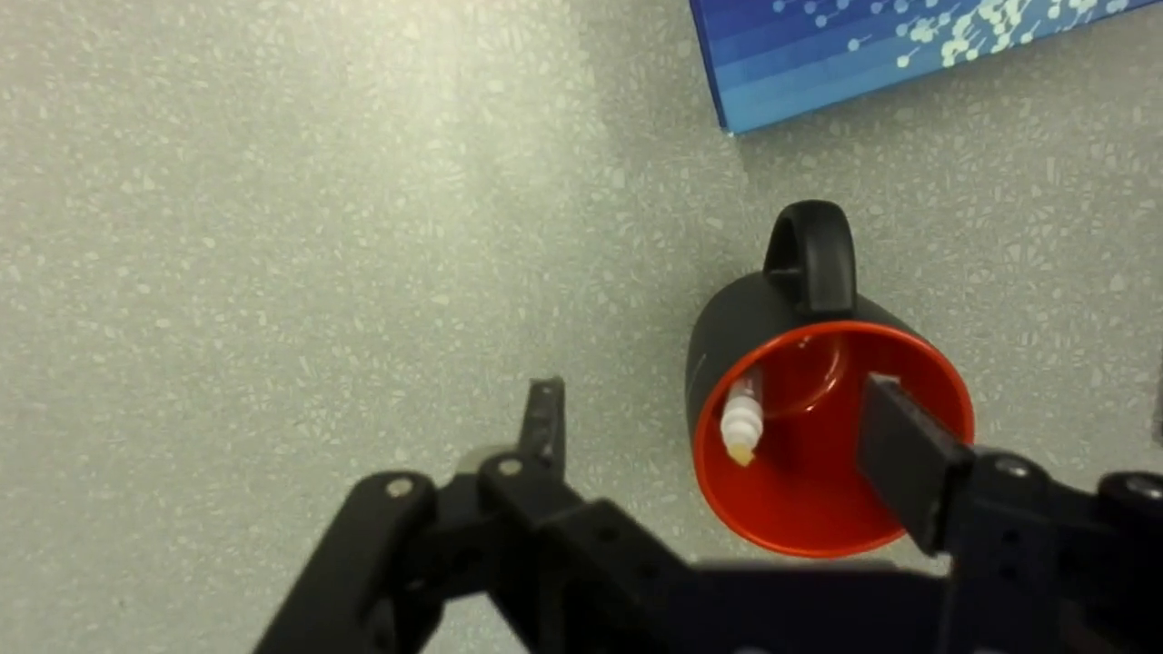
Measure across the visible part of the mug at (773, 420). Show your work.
Actual size ≈ 8.0 cm
Endpoints: (696, 476), (907, 326)
Size in the image = √((907 − 696)² + (476 − 326)²) = 259 px
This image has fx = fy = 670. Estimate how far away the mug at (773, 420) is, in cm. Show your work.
Depth = focal length × actual size ÷ size in the image = 670 × 8.0 ÷ 259 = 20.7 cm
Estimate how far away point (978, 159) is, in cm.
26.2
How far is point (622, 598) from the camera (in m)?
0.082
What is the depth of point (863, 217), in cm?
27.2
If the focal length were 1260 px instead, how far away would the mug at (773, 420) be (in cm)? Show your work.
Depth = focal length × actual size ÷ size in the image = 1260 × 8.0 ÷ 259 = 38.9 cm
